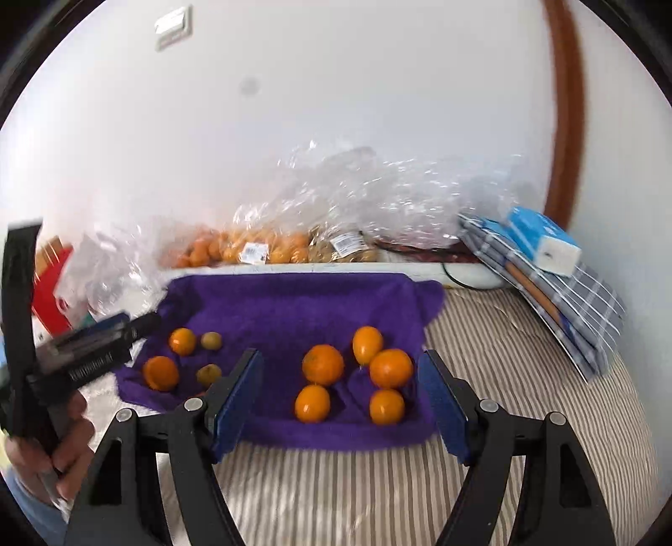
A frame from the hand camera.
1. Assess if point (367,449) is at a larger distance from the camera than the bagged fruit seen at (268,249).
no
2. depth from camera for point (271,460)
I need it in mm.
188
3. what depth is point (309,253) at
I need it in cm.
41
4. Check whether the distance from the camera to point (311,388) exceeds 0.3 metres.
no
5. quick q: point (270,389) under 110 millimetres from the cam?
no
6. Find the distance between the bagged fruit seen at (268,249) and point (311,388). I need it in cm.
26
